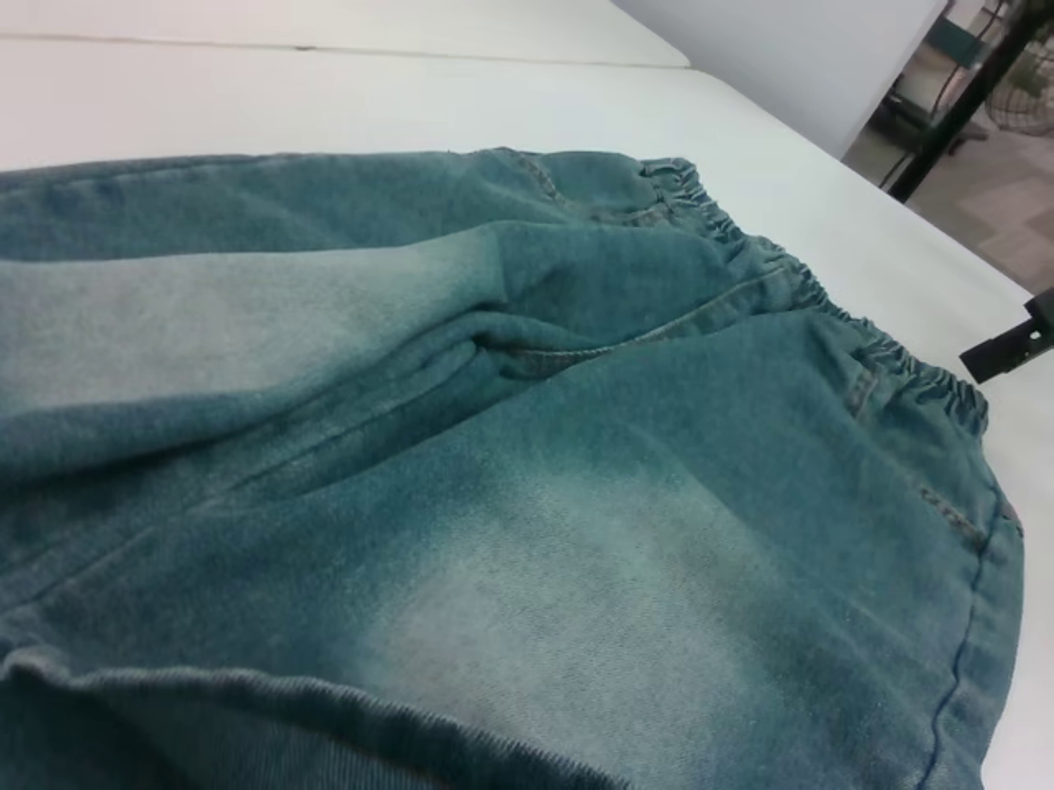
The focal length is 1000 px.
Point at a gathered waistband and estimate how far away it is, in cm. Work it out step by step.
Position in the image: (774, 264)
Edge pixels: (645, 161), (984, 430)
Span in the image = sqrt((984 - 645)**2 + (430 - 161)**2) = 433 px
True span ~ 22.3 cm
Distance from the camera = focal length * true span / span in the image = 1000 * 22.3 / 433 = 51.5 cm
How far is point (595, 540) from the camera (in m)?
0.317
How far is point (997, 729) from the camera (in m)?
0.343
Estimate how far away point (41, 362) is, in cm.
26.7
